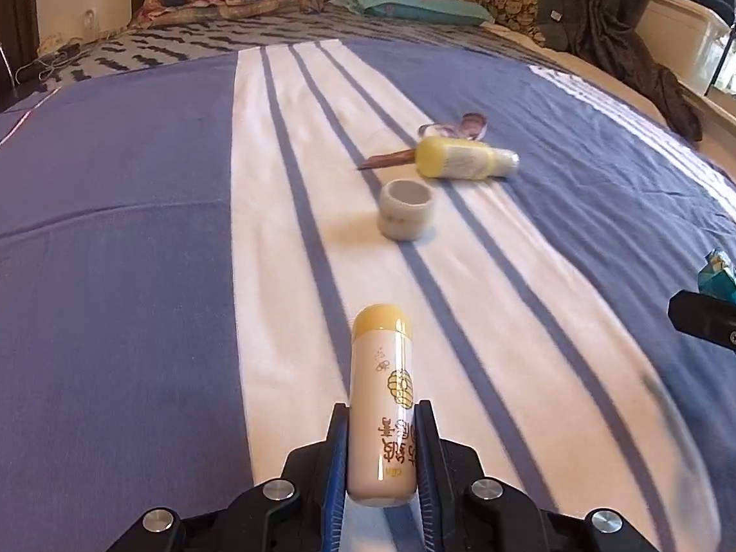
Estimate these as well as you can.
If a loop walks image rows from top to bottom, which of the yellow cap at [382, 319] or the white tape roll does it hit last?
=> the yellow cap
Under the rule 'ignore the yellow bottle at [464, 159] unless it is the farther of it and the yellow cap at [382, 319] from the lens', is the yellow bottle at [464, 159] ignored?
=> no
